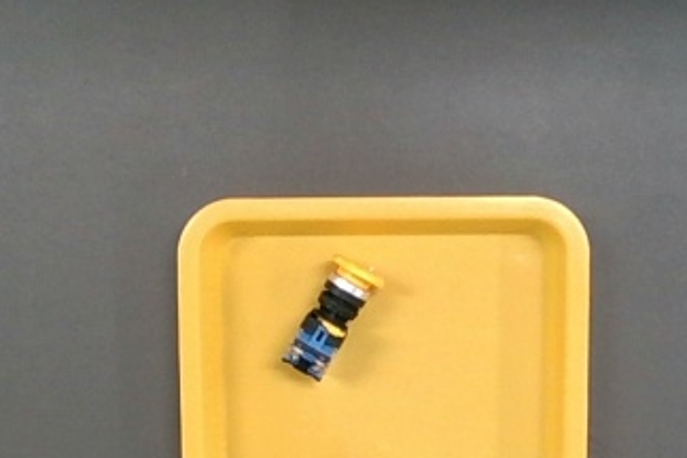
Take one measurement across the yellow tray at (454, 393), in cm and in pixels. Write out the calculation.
Actual size ≈ 26.8 cm
Edge pixels: (183, 448), (586, 448)
Apparent size = 586 - 183 = 403 px
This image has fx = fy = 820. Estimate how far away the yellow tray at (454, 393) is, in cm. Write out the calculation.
Distance from the camera = focal length * actual size / apparent size = 820 * 26.8 / 403 = 54.5 cm
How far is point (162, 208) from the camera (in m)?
0.566
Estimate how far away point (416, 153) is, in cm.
55.3
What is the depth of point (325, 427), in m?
0.570
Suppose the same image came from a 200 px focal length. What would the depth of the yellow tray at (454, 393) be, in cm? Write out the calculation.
Distance from the camera = focal length * actual size / apparent size = 200 * 26.8 / 403 = 13.3 cm
